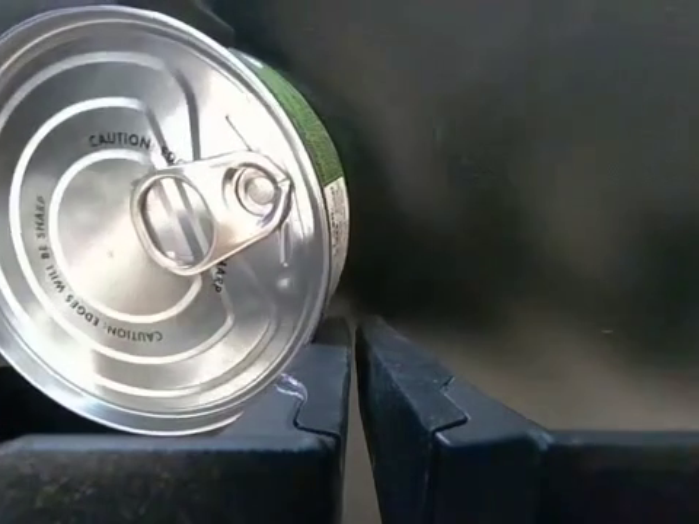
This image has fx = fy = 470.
Hey, which is nearer the camera, pixel (561,390) or the green side label at (315,146)? Answer in a sentence.
When pixel (561,390) and the green side label at (315,146) are compared by distance to the camera, the closer is the green side label at (315,146).
Hey, which is nearer the camera, pixel (319,367) or pixel (60,204)? Answer in a sentence.
When pixel (319,367) and pixel (60,204) are compared by distance to the camera, the closer is pixel (319,367).
Hey, which is nearer the camera, pixel (396,118) or pixel (158,25)? Answer in a sentence.
When pixel (396,118) and pixel (158,25) are compared by distance to the camera, the closer is pixel (158,25).
